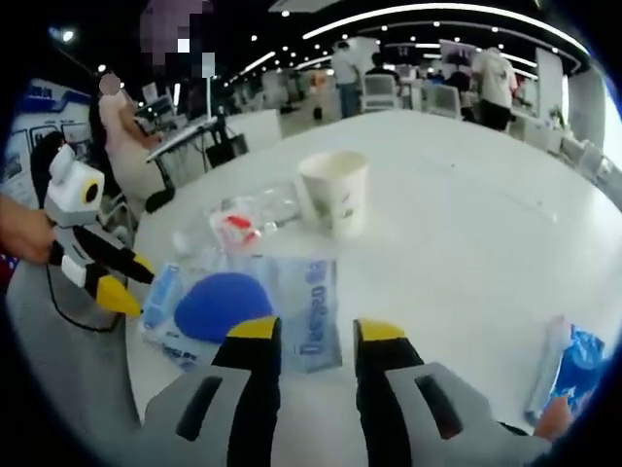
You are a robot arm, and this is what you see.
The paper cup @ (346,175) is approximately 2.2 in in width.
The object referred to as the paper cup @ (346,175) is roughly 3.7 in long.
